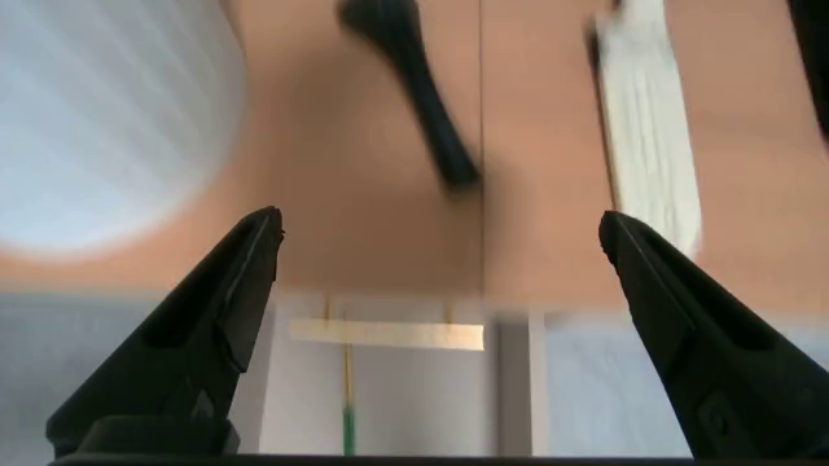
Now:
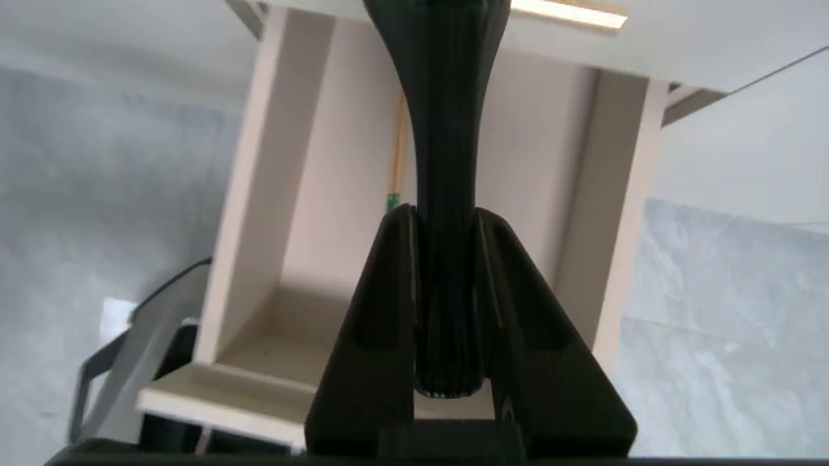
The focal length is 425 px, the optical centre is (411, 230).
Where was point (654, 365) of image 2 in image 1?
out of view
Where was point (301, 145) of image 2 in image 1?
[257, 375]
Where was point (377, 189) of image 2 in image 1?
[330, 396]
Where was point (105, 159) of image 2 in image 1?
[42, 381]
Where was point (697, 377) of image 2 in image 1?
out of view
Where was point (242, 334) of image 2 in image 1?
out of view
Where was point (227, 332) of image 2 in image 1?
out of view
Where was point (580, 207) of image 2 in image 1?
[505, 382]
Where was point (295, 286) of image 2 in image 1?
out of view
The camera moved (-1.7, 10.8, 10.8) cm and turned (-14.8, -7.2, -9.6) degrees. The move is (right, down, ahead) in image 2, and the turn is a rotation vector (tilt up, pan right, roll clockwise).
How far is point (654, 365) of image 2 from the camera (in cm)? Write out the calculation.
Match in image 1: out of view, so can't triangulate
Estimated depth ~ 88.9 cm
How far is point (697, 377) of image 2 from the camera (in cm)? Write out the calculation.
Match in image 1: out of view, so can't triangulate
Estimated depth ~ 88.8 cm
